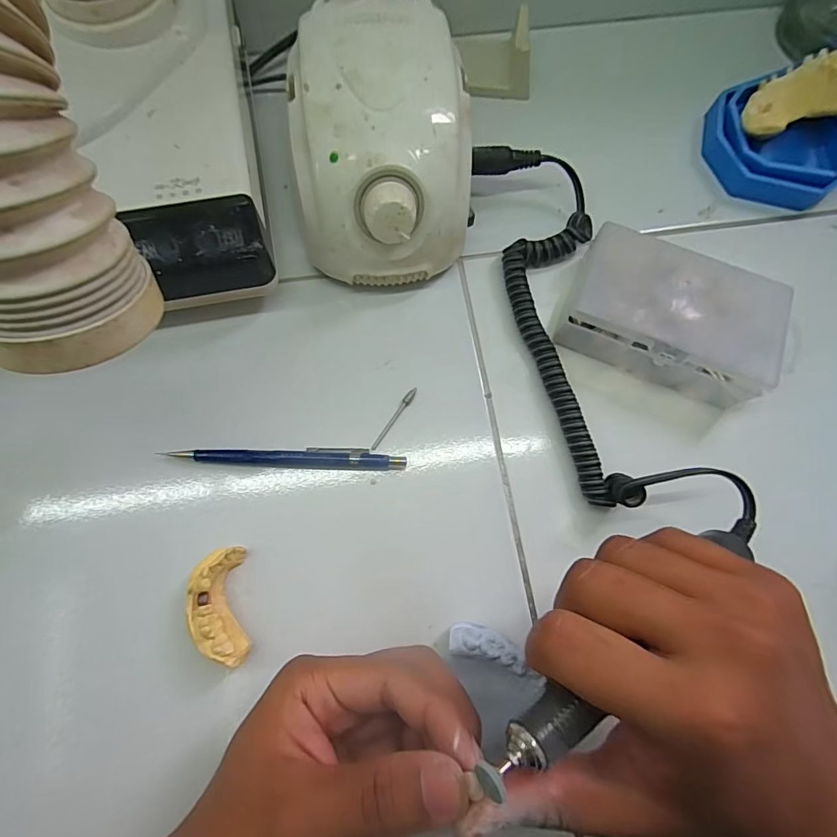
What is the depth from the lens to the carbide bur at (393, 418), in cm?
26.8
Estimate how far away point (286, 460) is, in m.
0.254
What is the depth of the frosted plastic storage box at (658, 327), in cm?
26.5
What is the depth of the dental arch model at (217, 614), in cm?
23.5
